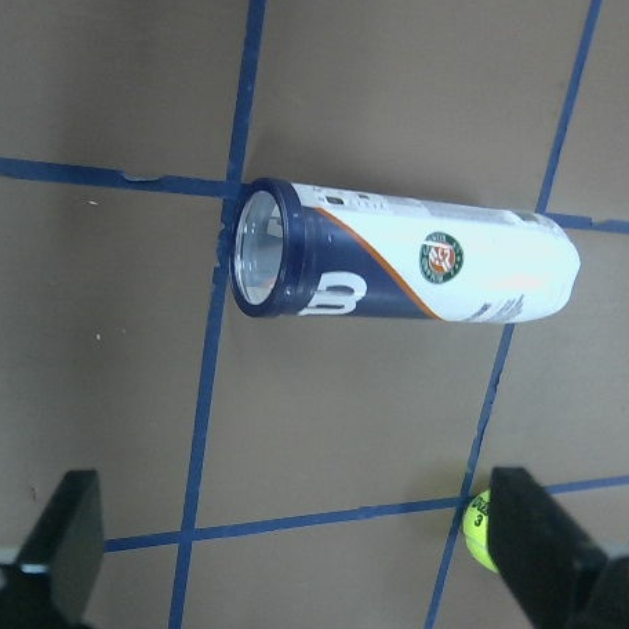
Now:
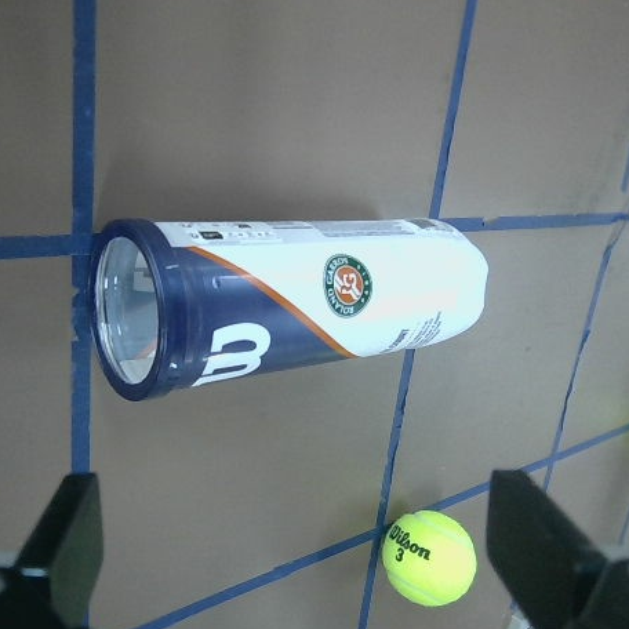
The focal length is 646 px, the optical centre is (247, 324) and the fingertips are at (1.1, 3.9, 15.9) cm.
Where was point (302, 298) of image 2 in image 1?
[399, 261]
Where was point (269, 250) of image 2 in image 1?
[379, 219]
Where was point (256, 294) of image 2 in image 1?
[360, 251]
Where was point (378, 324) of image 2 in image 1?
[463, 295]
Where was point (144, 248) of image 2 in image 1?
[279, 200]
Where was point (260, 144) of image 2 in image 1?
[385, 133]
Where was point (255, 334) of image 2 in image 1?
[355, 283]
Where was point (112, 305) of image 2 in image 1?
[248, 243]
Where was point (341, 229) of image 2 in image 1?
[447, 211]
